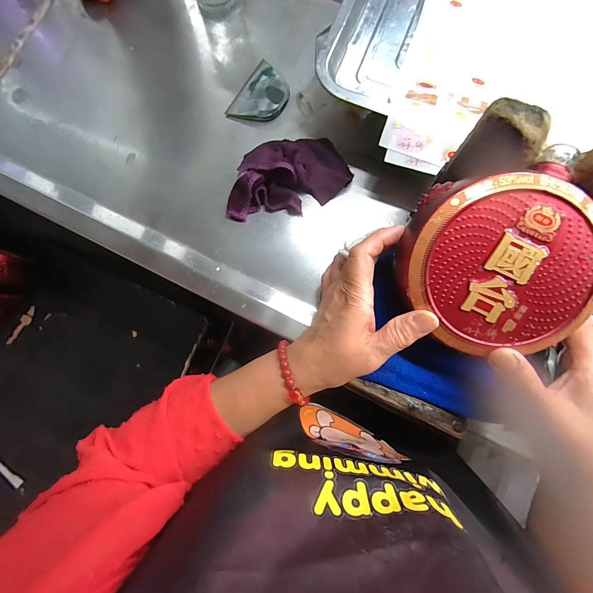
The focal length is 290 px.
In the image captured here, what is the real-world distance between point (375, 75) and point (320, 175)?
4.46 inches

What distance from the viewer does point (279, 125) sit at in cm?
35.6

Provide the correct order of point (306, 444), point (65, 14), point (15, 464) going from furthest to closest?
point (15, 464)
point (65, 14)
point (306, 444)

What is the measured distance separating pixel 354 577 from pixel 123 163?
652mm

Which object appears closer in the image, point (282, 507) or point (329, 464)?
point (282, 507)

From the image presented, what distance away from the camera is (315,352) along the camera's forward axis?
0.754ft

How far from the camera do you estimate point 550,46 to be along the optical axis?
0.315 m

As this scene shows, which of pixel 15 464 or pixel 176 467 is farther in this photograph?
pixel 15 464

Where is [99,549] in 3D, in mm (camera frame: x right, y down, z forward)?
(-108, 138, 156)

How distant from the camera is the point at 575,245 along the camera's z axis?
191 millimetres

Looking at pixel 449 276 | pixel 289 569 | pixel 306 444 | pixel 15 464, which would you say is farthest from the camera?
pixel 15 464

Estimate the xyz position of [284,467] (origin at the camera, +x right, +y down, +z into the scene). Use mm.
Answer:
(-9, 125, 209)

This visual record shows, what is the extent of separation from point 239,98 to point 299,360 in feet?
1.084

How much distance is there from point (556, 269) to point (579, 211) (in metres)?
0.039

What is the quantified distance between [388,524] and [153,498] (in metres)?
0.157

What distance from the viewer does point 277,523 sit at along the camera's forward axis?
0.174m

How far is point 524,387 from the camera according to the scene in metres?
0.202

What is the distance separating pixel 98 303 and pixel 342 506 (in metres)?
0.594

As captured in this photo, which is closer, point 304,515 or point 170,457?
point 304,515

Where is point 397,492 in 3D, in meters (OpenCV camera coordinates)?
(0.069, 0.134, 0.195)

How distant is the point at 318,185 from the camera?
33.0 cm

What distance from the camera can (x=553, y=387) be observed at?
0.212 m

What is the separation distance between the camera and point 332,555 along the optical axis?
15.7cm
